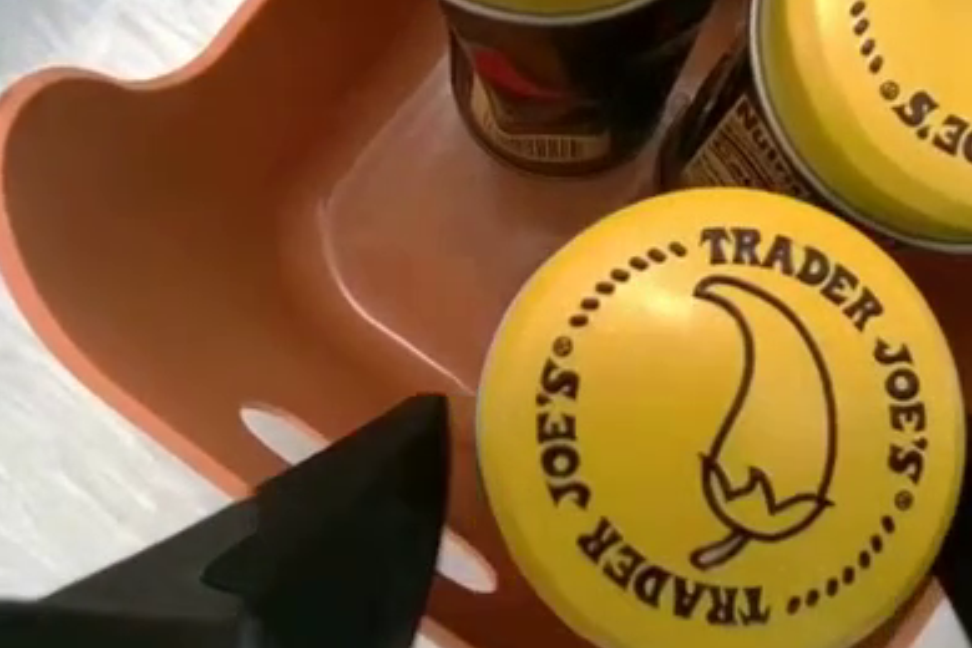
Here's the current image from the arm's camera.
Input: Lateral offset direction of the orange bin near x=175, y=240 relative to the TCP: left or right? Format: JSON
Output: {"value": "left"}
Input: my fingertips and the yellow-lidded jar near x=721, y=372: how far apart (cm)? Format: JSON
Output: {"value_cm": 3.2}
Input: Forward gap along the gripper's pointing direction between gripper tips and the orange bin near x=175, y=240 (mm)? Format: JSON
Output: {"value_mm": 40}
